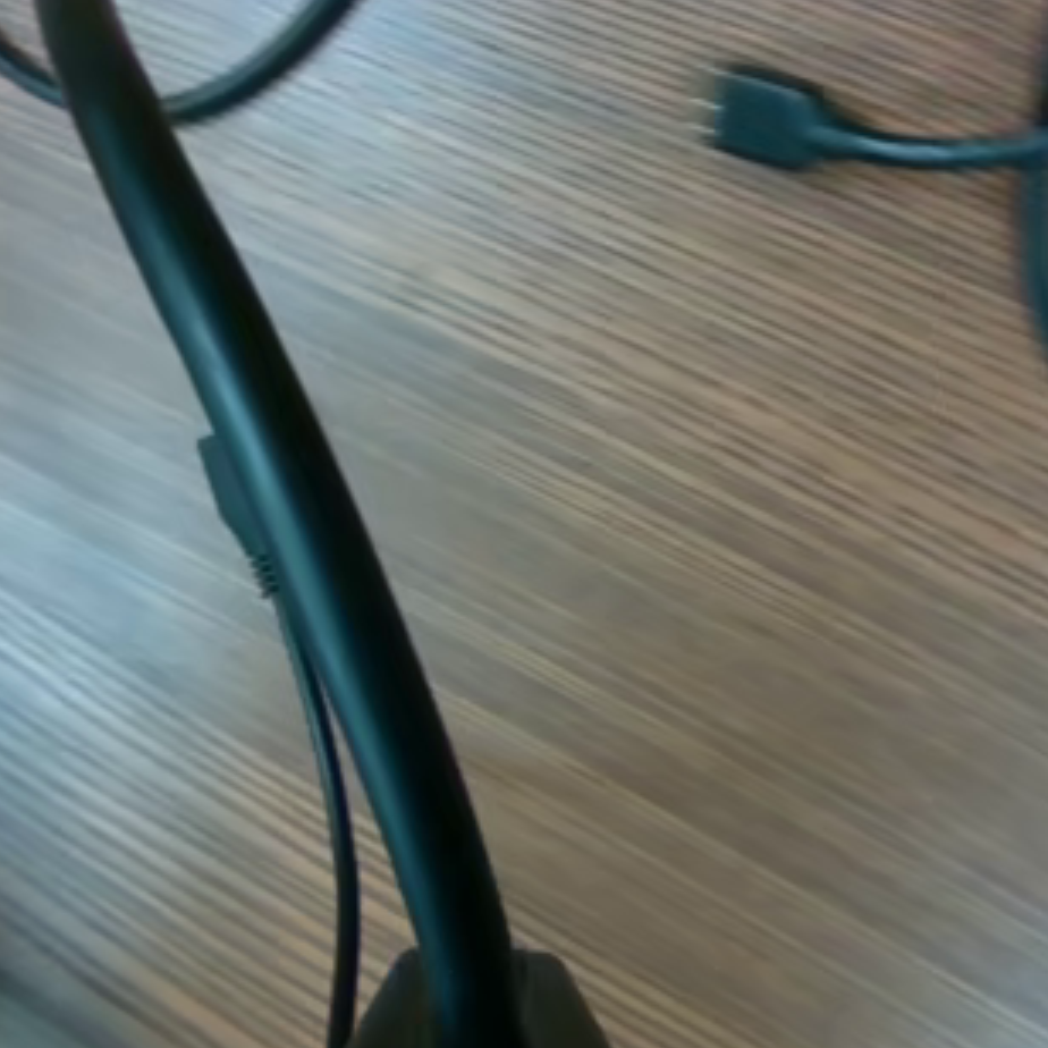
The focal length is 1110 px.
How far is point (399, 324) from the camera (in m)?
0.25
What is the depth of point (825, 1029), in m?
0.27
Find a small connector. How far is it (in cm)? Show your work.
Location: (774, 107)
Endpoints: (717, 101), (817, 134)
Apparent span = √((817 - 717)² + (134 - 101)²) = 105 px
Physical span ≈ 2.0 cm
Depth = focal length × physical span / apparent span = 1110 × 2.0 / 105 = 21.1 cm
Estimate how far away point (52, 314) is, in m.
0.28
